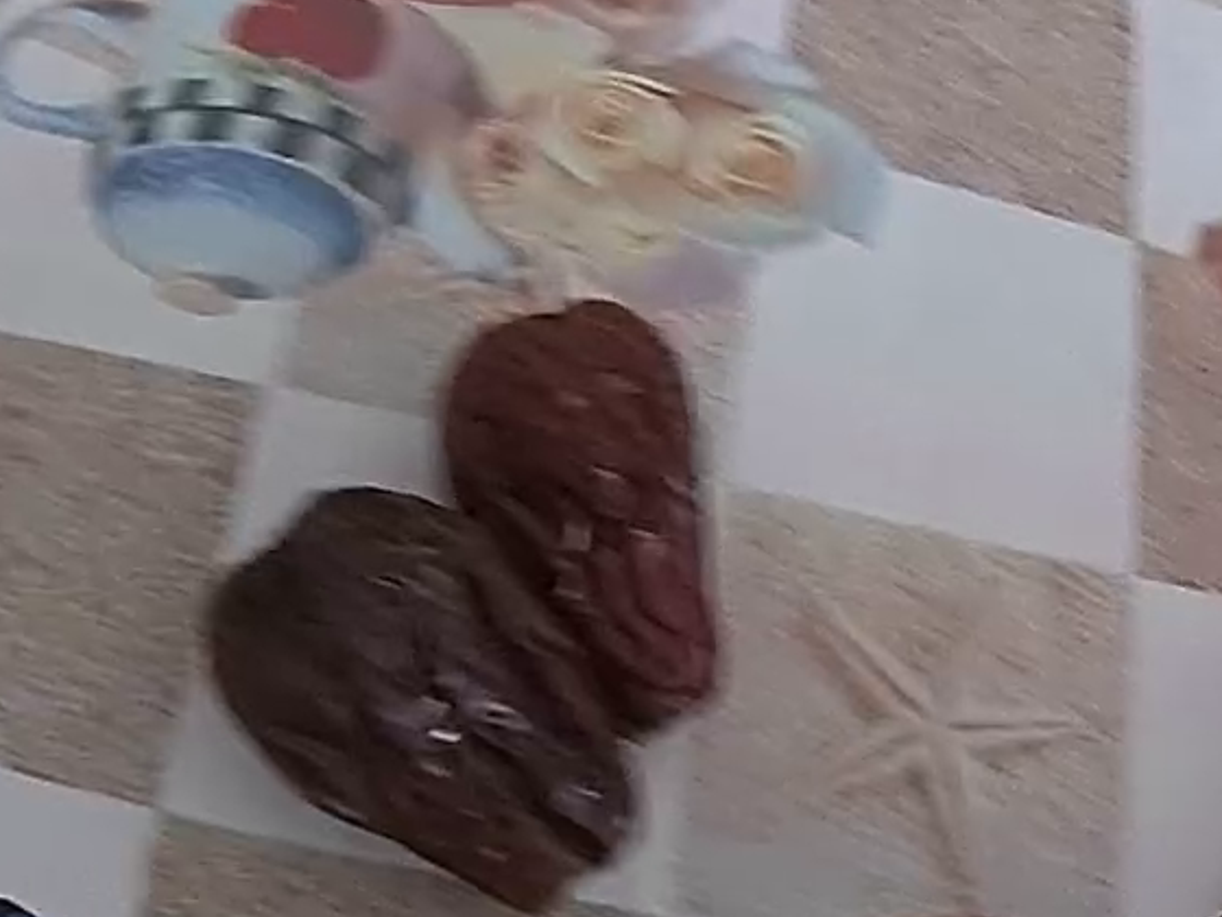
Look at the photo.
Query: need width of the wrinkled dark brown fruit located at (382,649)
Result: 3.3 cm.
Query: Figure out the length of the wrinkled dark brown fruit located at (382,649).
Result: 4.9 cm.
Query: How far away from the viewer does the wrinkled dark brown fruit located at (382,649) sit?
Result: 13.7 cm.
